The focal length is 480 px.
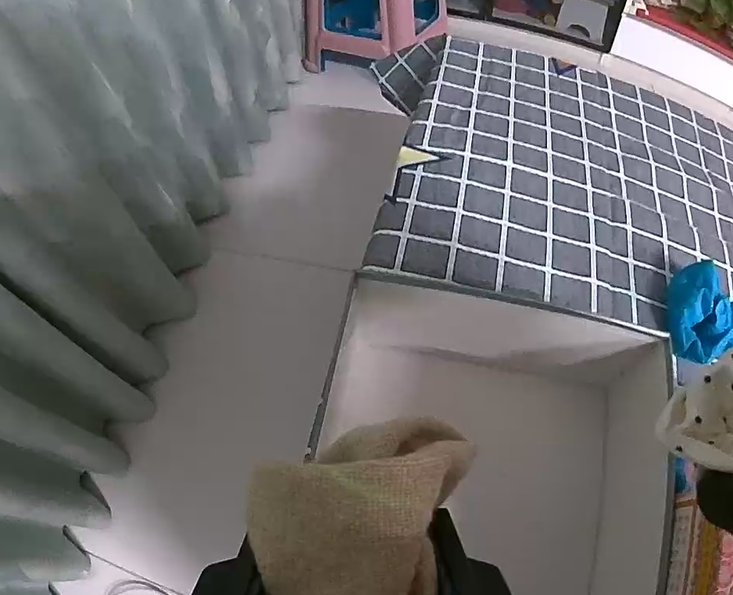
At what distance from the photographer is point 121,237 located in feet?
2.43

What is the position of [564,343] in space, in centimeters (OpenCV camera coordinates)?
(13.1, 2.6, 29.7)

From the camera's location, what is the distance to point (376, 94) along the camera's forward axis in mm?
1409

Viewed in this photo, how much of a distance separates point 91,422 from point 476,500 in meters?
0.78

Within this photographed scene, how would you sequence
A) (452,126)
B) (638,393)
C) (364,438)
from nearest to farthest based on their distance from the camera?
(364,438)
(638,393)
(452,126)

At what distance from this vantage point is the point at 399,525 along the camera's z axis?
0.08 meters

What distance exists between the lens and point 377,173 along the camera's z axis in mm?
1224

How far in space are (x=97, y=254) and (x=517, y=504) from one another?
731mm

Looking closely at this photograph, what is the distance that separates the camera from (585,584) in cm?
26.8

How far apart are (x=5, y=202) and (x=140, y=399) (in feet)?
1.61

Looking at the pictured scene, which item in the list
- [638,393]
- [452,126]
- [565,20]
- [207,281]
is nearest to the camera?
[638,393]

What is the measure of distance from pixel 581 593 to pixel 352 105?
4.541 feet

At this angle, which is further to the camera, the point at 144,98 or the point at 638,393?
the point at 144,98

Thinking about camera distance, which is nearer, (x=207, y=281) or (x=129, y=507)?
(x=129, y=507)

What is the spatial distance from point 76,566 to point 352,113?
53.24 inches

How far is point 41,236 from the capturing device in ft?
1.97

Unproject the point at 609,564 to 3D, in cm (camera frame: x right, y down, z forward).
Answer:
(16.6, 16.7, 25.2)

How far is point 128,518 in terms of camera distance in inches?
31.53

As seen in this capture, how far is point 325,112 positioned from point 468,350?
1201mm

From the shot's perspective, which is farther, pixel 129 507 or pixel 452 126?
pixel 129 507

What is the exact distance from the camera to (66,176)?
597 millimetres

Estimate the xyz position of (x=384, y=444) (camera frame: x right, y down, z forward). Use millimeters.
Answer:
(4, 32, 100)

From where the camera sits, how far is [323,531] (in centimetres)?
7.6
